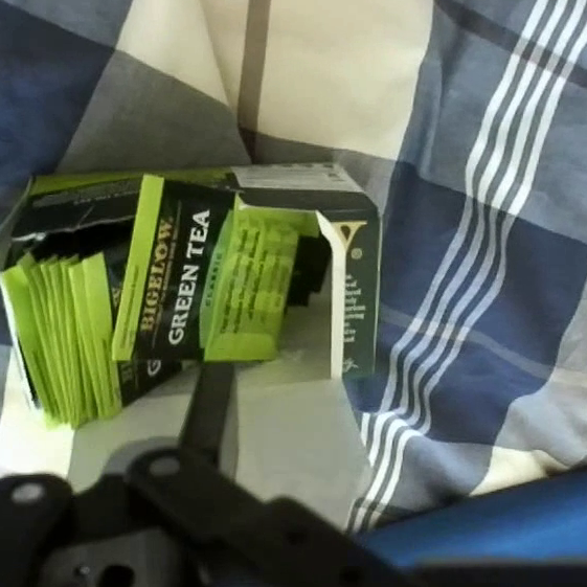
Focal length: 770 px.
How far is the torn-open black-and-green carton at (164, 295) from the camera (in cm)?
27.5
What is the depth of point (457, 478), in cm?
50.7
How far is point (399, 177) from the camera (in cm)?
37.6
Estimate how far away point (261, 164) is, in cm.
34.4
